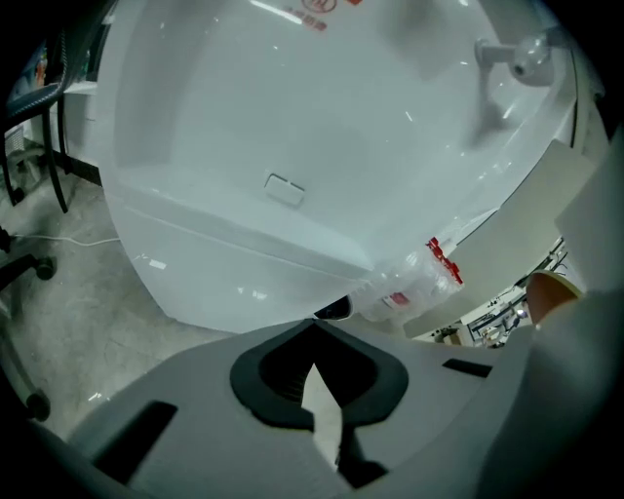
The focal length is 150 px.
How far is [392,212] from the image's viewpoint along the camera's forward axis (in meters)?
0.14

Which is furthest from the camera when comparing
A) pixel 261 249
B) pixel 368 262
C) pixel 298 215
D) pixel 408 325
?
pixel 408 325

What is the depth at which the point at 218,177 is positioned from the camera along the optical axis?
9.3cm

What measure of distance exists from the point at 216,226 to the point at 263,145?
0.06 meters

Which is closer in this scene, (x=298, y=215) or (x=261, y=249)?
(x=261, y=249)

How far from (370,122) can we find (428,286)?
0.77 m

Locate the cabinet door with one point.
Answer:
(509, 230)

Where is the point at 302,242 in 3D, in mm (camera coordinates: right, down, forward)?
(-7, -4, 116)

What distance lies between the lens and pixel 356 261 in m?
0.15

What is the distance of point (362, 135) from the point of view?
8.4 centimetres

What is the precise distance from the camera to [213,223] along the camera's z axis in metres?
0.09

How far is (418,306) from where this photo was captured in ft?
2.30

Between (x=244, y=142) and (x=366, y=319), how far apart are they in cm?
85.2

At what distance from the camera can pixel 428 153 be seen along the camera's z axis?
0.296 feet

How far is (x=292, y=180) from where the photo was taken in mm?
106

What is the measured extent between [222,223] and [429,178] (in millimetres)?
174

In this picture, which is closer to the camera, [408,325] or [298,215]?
[298,215]

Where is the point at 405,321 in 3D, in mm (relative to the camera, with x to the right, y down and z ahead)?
(629, 497, 824)
